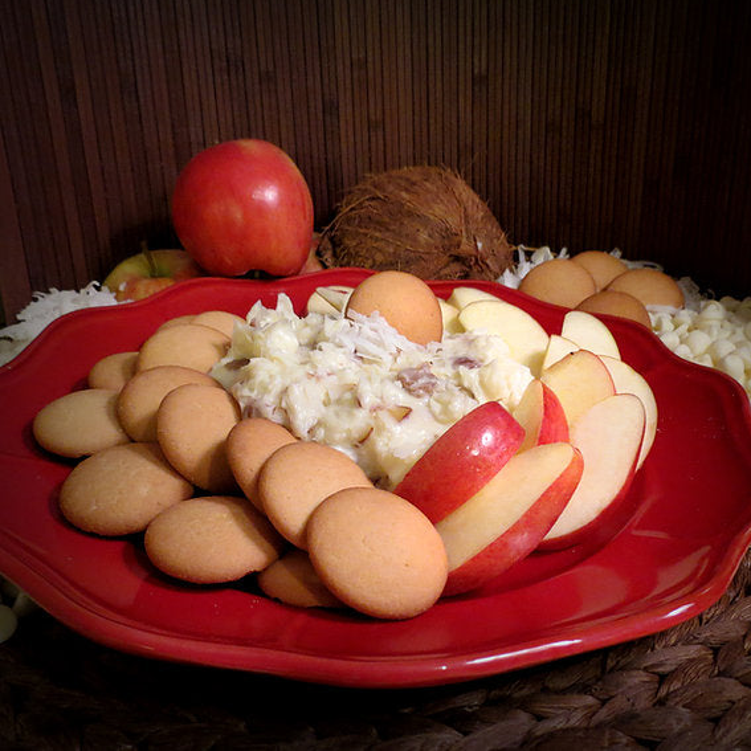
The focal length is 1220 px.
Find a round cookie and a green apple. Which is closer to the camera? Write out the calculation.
Round cookie: at (378, 552), depth ≈ 39.1 cm
Green apple: at (150, 273), depth ≈ 67.2 cm
Comparison: 39.1 < 67.2
Closer to the camera: round cookie
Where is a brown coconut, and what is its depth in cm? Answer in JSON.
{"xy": [417, 227], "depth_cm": 65.7}
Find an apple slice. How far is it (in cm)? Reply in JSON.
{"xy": [507, 515], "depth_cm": 41.4}
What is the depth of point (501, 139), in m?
0.724
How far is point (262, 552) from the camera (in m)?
0.410
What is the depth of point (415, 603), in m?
0.391
